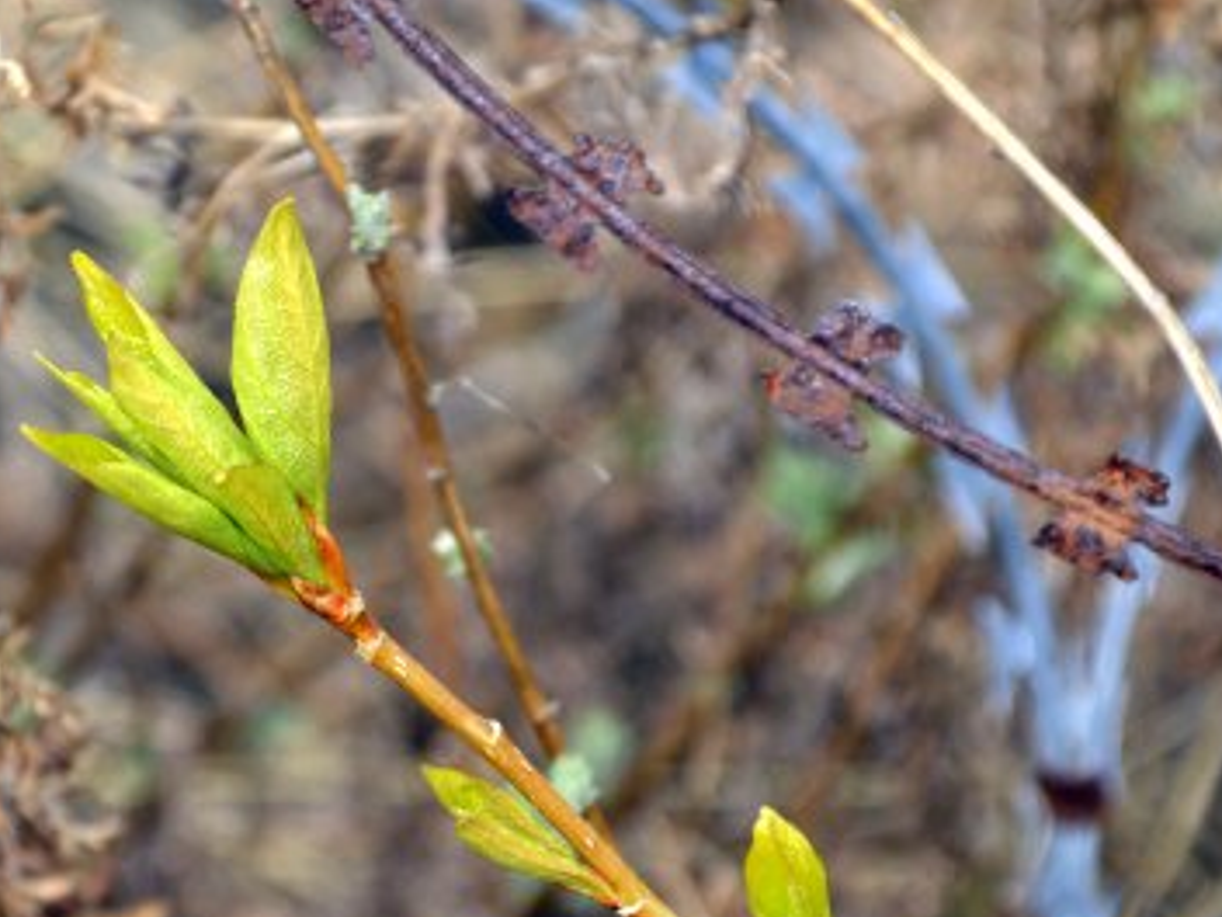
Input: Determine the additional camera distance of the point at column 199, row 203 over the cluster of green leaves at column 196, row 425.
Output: ~180 mm
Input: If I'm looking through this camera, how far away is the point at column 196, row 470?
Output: ~440 mm
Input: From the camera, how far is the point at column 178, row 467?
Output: ~442 mm
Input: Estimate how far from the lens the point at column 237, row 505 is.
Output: ~438 mm
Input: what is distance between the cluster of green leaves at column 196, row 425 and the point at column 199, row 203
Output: ~186 mm
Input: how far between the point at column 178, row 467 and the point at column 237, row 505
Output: ~10 mm
